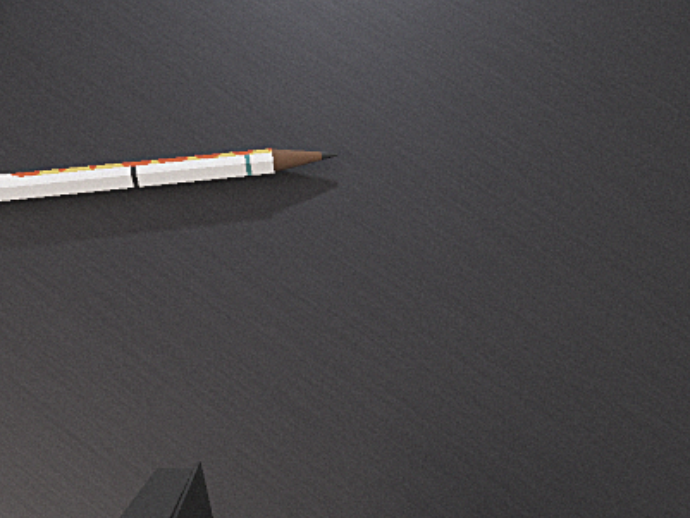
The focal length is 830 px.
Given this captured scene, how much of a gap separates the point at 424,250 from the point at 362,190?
0.081 feet

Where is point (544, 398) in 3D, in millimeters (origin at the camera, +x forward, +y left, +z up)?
(207, -51, -35)

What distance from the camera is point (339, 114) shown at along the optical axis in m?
0.241

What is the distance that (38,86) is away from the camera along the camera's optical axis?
0.797ft

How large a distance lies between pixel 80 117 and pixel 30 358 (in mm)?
68

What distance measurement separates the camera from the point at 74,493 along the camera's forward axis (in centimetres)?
19.9

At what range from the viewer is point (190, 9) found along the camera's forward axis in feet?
0.837

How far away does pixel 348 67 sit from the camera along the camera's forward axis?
0.247 meters

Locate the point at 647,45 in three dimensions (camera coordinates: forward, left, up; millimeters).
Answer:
(253, -98, 69)

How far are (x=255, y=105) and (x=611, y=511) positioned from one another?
0.477 feet

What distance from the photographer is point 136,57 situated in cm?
24.8

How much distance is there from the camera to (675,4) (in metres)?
0.260

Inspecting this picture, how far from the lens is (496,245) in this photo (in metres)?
0.224
